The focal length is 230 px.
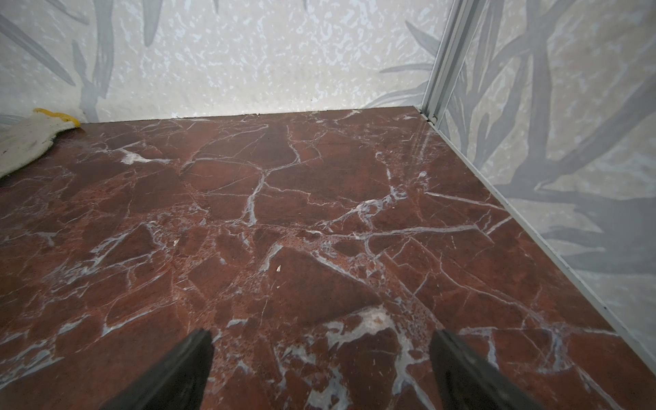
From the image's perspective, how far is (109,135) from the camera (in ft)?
1.106

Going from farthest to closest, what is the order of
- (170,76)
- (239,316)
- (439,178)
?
1. (170,76)
2. (439,178)
3. (239,316)

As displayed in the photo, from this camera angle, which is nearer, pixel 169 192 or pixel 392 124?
pixel 169 192

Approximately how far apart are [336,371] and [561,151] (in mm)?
323

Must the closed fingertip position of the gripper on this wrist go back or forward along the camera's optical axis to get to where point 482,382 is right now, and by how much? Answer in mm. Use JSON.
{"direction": "back", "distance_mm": 28}

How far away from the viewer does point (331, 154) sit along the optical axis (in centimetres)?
31.4

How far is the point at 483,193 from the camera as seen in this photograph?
267 millimetres

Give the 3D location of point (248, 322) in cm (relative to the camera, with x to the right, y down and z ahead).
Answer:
(-5.3, 8.0, 17.1)

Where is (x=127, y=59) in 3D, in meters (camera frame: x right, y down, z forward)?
(-0.291, -0.207, 0.347)

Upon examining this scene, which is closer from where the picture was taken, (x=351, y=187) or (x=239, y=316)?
(x=239, y=316)

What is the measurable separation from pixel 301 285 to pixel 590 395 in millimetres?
198

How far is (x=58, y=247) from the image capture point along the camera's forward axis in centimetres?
21.1

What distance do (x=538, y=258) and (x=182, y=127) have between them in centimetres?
46.6

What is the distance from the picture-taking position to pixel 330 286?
19.0cm

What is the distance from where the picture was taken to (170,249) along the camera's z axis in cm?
21.2

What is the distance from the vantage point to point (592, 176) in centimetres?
23.4

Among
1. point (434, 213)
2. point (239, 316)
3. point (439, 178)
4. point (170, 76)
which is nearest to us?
point (239, 316)

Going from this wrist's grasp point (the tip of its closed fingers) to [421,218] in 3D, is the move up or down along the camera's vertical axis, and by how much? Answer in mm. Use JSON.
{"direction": "up", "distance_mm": 39}

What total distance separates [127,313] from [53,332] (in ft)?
0.155

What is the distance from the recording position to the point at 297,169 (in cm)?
29.2

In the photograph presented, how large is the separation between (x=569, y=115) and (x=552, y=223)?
4.45 inches

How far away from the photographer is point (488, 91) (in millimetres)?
344

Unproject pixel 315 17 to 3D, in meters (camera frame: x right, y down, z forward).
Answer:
(-0.007, -0.267, 0.348)

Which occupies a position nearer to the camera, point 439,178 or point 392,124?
point 439,178

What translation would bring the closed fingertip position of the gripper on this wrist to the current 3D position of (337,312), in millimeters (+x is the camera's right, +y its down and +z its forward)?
(12, 25, 82)

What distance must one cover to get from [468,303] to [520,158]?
0.232m

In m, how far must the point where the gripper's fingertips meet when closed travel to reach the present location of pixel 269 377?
0.082
